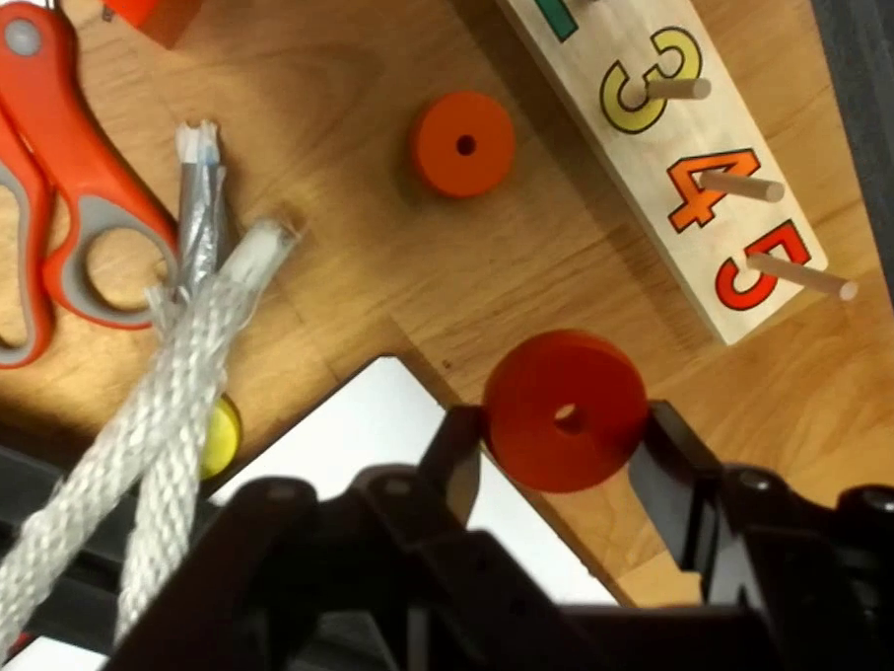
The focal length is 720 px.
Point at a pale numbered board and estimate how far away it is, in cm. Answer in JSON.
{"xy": [641, 161], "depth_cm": 27.0}
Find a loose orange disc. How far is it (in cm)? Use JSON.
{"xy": [464, 145], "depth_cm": 26.2}
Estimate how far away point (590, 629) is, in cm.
9.2
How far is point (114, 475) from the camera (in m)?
0.23
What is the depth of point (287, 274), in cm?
26.9
